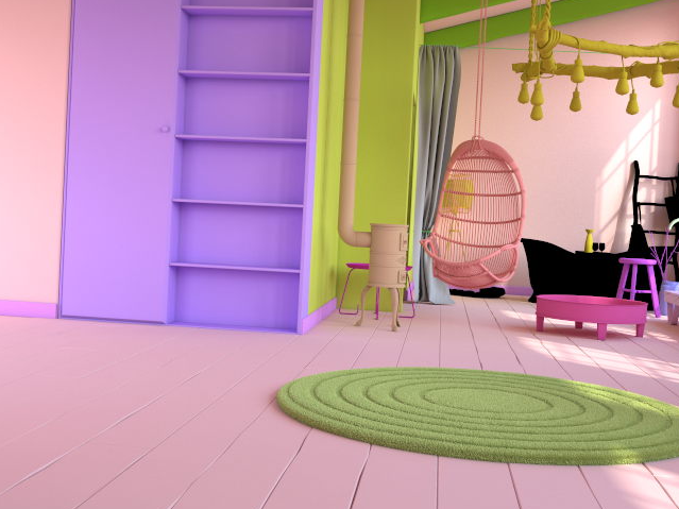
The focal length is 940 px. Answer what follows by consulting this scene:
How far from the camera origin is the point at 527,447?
3.48m

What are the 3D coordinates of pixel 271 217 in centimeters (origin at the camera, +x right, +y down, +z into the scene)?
(-51, -28, 702)

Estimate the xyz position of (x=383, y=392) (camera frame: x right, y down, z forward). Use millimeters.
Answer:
(200, 638, 4383)

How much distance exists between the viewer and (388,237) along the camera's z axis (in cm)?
736

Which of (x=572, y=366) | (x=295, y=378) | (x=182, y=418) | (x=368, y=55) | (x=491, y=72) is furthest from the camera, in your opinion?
(x=491, y=72)

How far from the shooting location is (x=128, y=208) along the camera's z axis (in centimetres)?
687

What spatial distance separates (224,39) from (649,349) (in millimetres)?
3907

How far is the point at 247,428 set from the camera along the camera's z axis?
3718 millimetres

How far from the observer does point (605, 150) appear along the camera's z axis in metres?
11.8

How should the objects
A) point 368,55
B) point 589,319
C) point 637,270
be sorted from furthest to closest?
point 637,270 → point 368,55 → point 589,319

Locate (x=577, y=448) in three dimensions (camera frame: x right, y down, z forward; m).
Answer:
(0.87, 0.71, 3.50)

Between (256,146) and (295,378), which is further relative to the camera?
(256,146)

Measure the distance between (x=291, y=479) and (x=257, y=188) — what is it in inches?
164

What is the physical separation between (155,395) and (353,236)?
11.3ft

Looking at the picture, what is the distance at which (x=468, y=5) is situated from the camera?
978 cm

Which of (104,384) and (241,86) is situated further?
(241,86)

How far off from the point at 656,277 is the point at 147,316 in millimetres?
6173

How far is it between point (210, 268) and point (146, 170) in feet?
2.88

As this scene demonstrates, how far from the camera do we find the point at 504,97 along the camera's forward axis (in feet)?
39.2

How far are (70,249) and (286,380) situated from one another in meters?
2.78

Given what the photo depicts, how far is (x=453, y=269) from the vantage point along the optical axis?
805cm

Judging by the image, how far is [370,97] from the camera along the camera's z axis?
886 cm

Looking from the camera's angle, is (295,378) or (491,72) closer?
(295,378)
